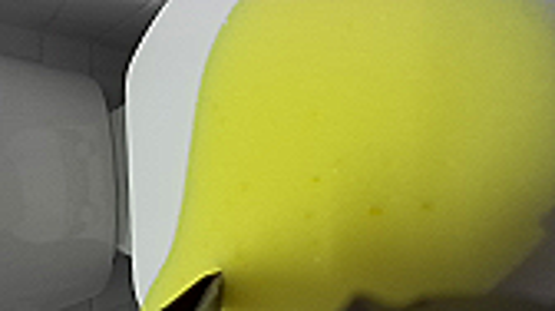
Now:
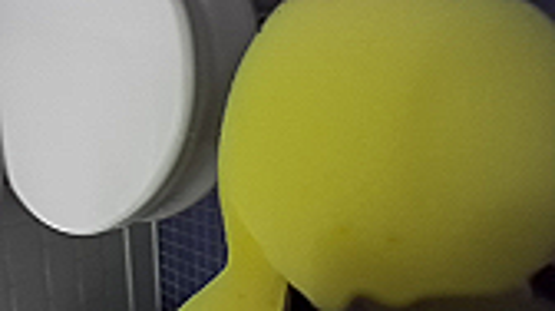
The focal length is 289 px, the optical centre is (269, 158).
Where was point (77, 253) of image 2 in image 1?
out of view
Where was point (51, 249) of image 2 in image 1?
out of view
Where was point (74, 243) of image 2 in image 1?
out of view
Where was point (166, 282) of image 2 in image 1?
out of view
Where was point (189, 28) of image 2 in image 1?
out of view
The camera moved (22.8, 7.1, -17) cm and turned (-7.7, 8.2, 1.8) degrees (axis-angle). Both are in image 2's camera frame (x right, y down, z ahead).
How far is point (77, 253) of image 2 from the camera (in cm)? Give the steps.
Match in image 1: out of view, so can't triangulate
Depth by eye ≈ 85.0 cm
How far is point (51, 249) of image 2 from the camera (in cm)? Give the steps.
Match in image 1: out of view, so can't triangulate
Depth by eye ≈ 79.5 cm
